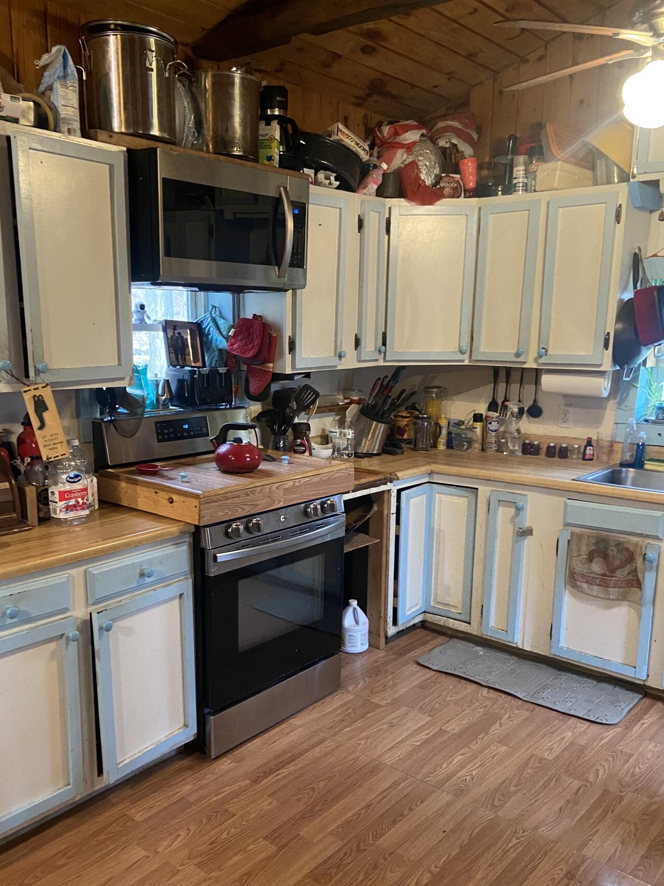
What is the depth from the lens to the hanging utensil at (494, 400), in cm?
399.1
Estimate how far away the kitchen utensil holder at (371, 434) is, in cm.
398.0
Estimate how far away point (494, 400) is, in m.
3.969
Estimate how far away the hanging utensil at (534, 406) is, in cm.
384.2
